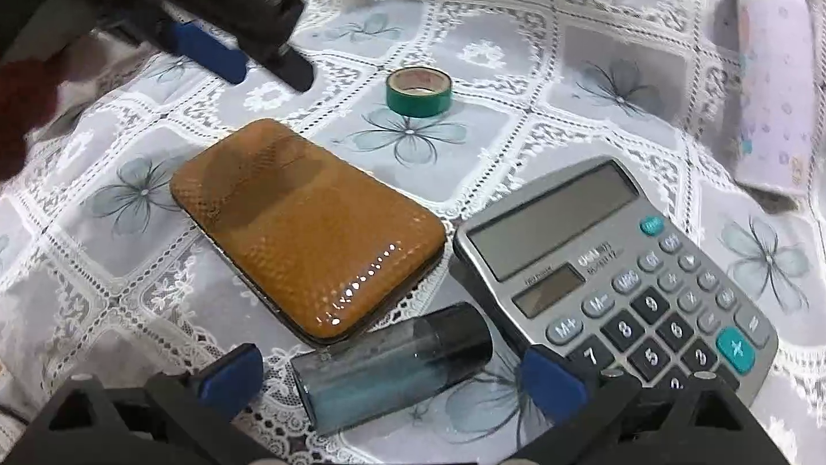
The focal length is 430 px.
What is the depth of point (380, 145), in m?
0.267
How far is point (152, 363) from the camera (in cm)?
15.7
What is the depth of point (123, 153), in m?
0.266
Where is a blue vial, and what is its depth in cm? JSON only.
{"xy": [395, 371], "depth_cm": 12.1}
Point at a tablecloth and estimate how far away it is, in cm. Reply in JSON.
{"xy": [501, 10], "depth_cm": 32.7}
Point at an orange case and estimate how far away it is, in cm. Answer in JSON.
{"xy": [309, 228], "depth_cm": 19.0}
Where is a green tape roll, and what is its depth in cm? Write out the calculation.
Pixel: (419, 90)
Edge pixels: (386, 92), (452, 92)
Size in the image = 452 - 386 = 66 px
Real size ~ 4.7 cm
Depth = focal length * real size / size in the image = 430 * 4.7 / 66 = 30.6 cm
